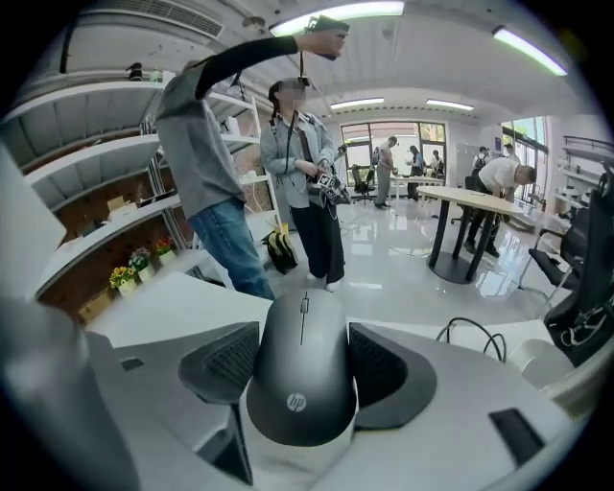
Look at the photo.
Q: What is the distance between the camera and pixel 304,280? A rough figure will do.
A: Around 147 centimeters.
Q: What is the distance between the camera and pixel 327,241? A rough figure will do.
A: Around 109 centimeters.
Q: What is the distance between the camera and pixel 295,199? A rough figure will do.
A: Around 93 centimeters.
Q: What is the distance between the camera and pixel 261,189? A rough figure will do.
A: Around 242 centimeters.
